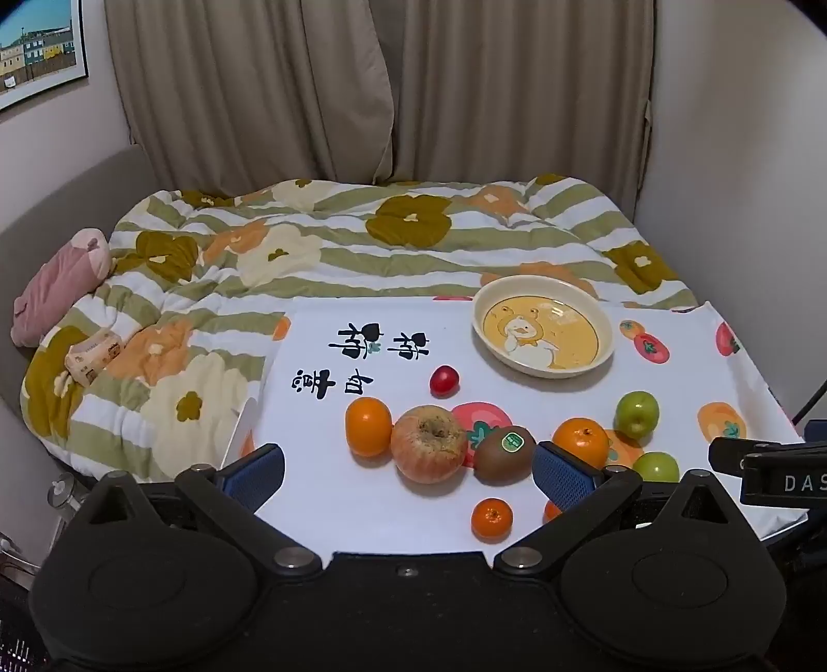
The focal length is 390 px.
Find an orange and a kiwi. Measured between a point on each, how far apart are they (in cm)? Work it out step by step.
Orange: pixel (368, 423), depth ≈ 35.8 cm
Kiwi: pixel (504, 456), depth ≈ 34.0 cm
Gap across the image ≈ 12.9 cm
Depth gap = 35.8 - 34.0 = 1.8 cm
Distance = sqrt(gap across the image^2 + depth gap^2) = sqrt(12.9^2 + 1.8^2) = 13.0 cm
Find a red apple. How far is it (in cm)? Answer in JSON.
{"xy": [443, 379], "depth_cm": 42.8}
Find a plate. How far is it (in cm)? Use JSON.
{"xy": [541, 325], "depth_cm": 51.0}
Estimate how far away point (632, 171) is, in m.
1.238
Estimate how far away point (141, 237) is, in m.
1.006
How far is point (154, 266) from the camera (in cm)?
93.6
